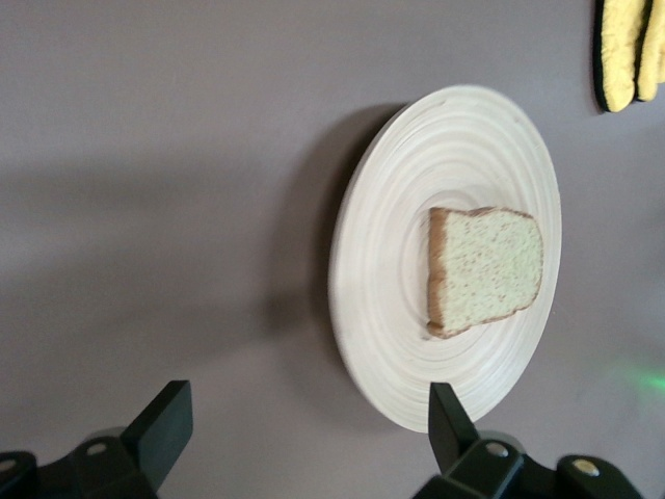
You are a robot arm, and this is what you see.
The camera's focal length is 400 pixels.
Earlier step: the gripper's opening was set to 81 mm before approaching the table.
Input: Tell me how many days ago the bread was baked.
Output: I can't tell from the photo when the bread was baked.
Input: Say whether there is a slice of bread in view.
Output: Yes, there is.
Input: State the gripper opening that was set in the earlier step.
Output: The gripper opening was set to 81 mm.
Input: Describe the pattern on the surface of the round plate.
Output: Concentric circular rings
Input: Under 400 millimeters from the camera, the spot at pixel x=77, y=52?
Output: Yes
